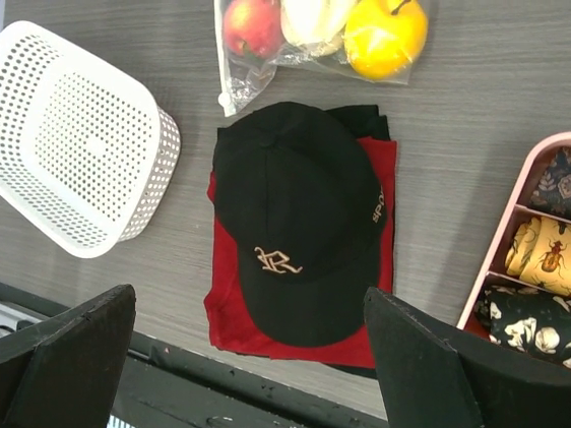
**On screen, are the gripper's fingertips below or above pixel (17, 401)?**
above

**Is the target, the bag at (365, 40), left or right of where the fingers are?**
right

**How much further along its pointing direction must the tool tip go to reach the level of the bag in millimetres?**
319

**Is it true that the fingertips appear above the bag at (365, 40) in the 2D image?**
no

